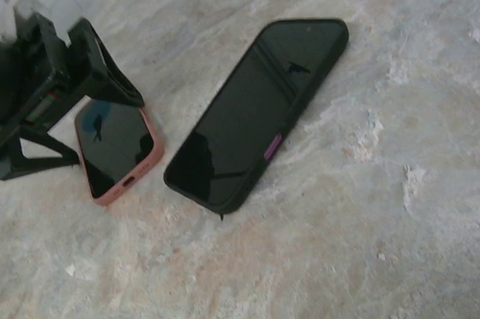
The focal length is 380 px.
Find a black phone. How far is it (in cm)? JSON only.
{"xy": [258, 114], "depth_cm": 24.4}
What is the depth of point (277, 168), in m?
0.227
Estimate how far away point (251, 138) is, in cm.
23.9
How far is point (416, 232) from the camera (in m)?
0.167
